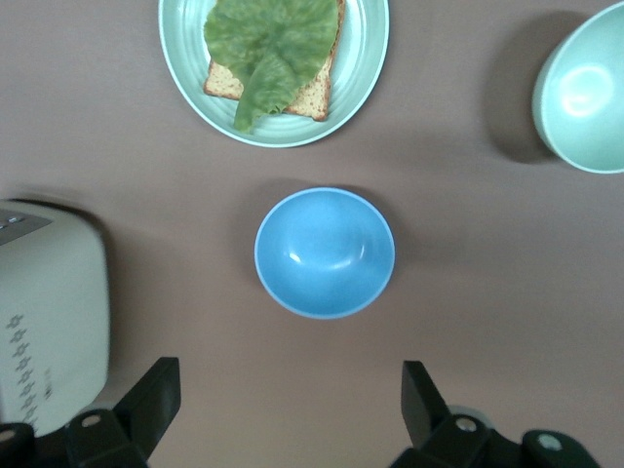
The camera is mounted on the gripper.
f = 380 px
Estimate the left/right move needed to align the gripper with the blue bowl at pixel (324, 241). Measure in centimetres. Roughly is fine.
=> 2 cm right
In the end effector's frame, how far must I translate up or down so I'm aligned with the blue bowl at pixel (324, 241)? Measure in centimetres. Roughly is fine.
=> 4 cm up
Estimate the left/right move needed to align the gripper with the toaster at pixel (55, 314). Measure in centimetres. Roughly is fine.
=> 22 cm left
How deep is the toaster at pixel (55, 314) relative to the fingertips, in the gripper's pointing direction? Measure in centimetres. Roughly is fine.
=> 17 cm
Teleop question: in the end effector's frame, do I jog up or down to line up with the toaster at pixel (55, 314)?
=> down
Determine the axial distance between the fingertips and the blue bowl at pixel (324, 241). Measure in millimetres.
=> 247 mm
